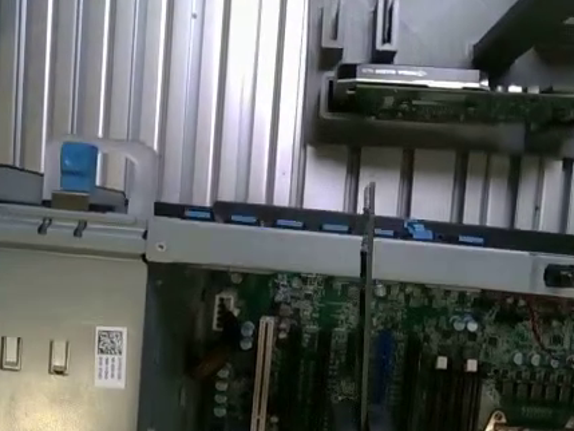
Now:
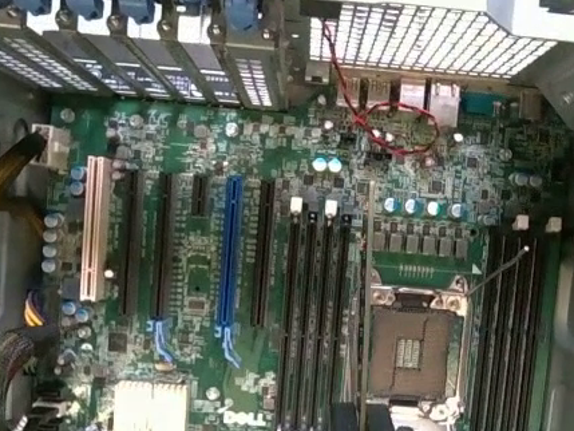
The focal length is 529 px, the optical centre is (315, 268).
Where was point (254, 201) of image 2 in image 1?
[399, 352]
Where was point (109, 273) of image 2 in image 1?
[274, 419]
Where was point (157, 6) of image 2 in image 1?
hidden
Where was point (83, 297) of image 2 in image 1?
out of view
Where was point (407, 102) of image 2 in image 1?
hidden
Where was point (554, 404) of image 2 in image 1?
out of view
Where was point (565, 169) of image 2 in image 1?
out of view
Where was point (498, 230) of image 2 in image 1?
out of view
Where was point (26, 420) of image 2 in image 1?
out of view
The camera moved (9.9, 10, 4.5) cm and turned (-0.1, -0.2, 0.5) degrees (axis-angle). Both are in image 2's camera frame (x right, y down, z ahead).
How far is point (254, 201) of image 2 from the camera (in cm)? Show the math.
Same point in image 1: (399, 352)
Lens distortion: small
With the camera's turn undone = (399, 352) rotated by (0.1, 0.2, -0.5) degrees = (402, 350)
Disparity in y = 350 - 201 = 149 px
Pixels from centre = 350 - 268 = 82 px
Depth = (focal length * move down - pixels from centre * move ahead) / disparity = (529 * 10 - 82 * 4.5) / 149 = (5290 - 369) / 149 = 4921 / 149 = 33.0 cm
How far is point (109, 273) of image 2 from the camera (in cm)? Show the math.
Same point in image 1: (274, 419)
Lens distortion: small
With the camera's turn undone = (274, 419) rotated by (0.1, 0.2, -0.5) degrees = (277, 418)
Disparity in x = 277 - 109 = 168 px
Pixels from centre = 277 - 315 = -38 px
Depth = (focal length * move right - pixels from centre * move ahead) / disparity = (529 * 9.9 - (-38) * 4.5) / 168 = (5237.1 - (-171)) / 168 = 5408.1 / 168 = 32.2 cm
